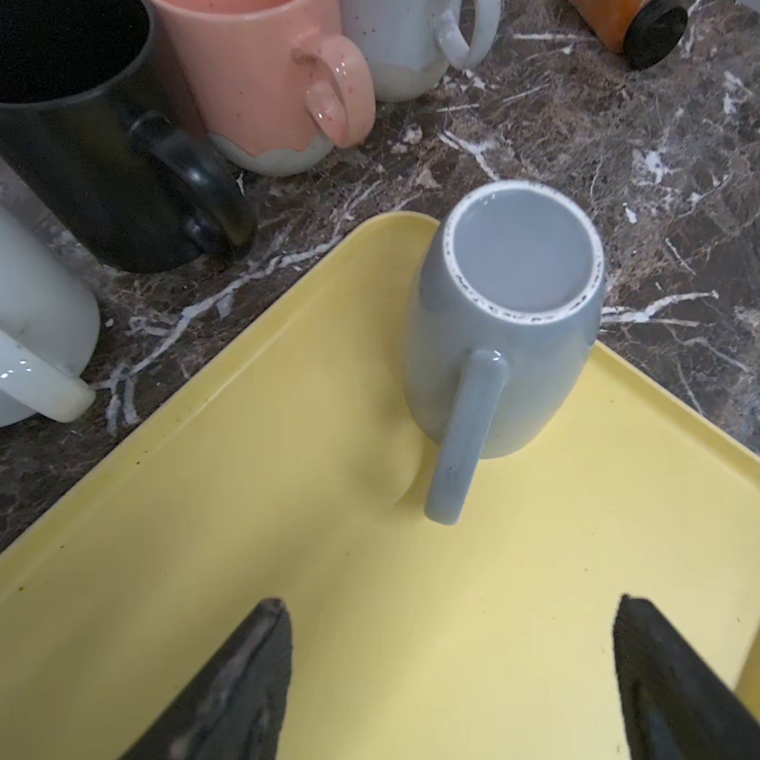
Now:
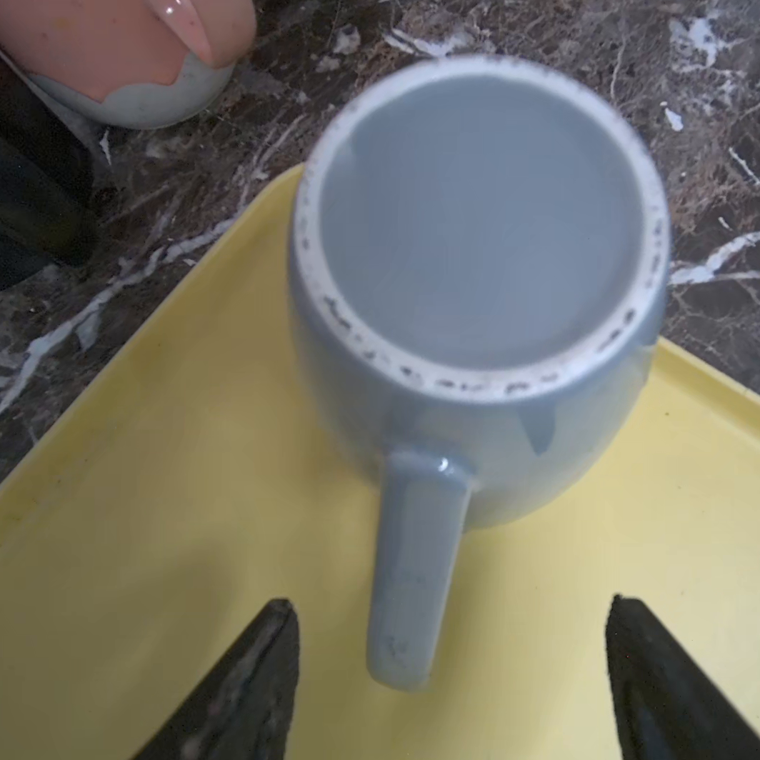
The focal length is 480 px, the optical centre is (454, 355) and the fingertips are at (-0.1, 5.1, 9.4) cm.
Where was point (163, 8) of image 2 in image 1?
[315, 108]
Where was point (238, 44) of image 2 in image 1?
[359, 137]
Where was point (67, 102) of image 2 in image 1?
[226, 153]
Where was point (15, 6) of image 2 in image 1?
[228, 97]
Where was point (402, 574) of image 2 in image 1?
[461, 423]
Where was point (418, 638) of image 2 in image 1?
[464, 473]
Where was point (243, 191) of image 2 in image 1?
[336, 226]
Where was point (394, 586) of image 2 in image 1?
[455, 430]
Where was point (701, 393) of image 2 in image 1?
[635, 390]
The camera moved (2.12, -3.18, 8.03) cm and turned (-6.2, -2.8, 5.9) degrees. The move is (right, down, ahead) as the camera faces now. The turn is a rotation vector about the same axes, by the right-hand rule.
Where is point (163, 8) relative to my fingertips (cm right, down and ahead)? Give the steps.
Same point in image 1: (315, 108)
Lens distortion: small
Corrected for the turn = (315, 108) rotated by (6.2, 2.8, -5.9) degrees = (304, 58)
Shift in x = 304 - 163 = 141 px
Pixels from centre = 304 - 454 = -150 px
Depth = (focal length · move right - pixels from centre · move ahead) / shift = (480 · 2.12 - (-150) · 8.03) / 141 = (1017.6 - (-1204.5)) / 141 = 2222.1 / 141 = 15.8 cm
Right of the camera ≈ -9.7 cm
Down from the camera ≈ -10.8 cm
Offset = (right, down, depth) - fingertips = (-9.7, -10.8, 15.8) - (-0.1, 5.1, 9.4) = (-9.6, -15.9, 6.4) cm
Between the fingers? no
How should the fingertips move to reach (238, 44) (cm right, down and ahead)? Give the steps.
Same point in image 1: (359, 137)
Lens distortion: small
Corrected for the turn = (359, 137) rotated by (6.2, 2.8, -5.9) degrees = (353, 84)
Shift in x = 353 - 238 = 115 px
Pixels from centre = 353 - 454 = -101 px
Depth = (focal length · move right - pixels from centre · move ahead) / shift = (480 · 2.12 - (-101) · 8.03) / 115 = (1017.6 - (-811.03)) / 115 = 1828.63 / 115 = 15.9 cm
Right of the camera ≈ -7.2 cm
Down from the camera ≈ -9.7 cm
Offset = (right, down, depth) - fingertips = (-7.2, -9.7, 15.9) - (-0.1, 5.1, 9.4) = (-7.1, -14.8, 6.5) cm
Between the fingers? no
